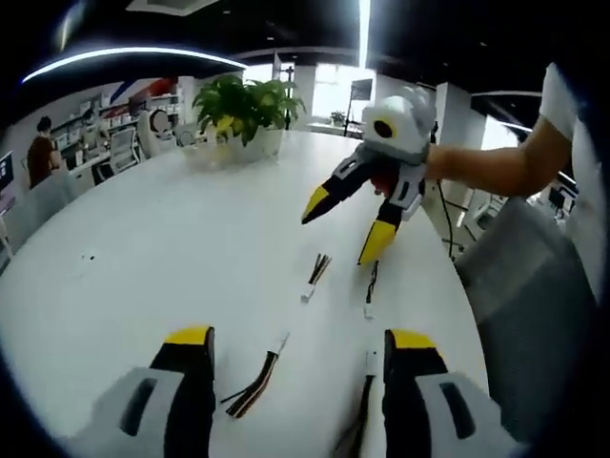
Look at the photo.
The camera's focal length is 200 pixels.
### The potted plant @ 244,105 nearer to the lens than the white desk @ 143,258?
nope

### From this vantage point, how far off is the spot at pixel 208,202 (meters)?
approximately 0.375 m

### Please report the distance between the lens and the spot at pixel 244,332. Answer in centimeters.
approximately 16.8 cm

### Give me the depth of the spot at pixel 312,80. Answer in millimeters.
approximately 4242 mm

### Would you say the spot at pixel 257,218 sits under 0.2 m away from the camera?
nope

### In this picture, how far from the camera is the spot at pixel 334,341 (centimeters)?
approximately 16.8 cm

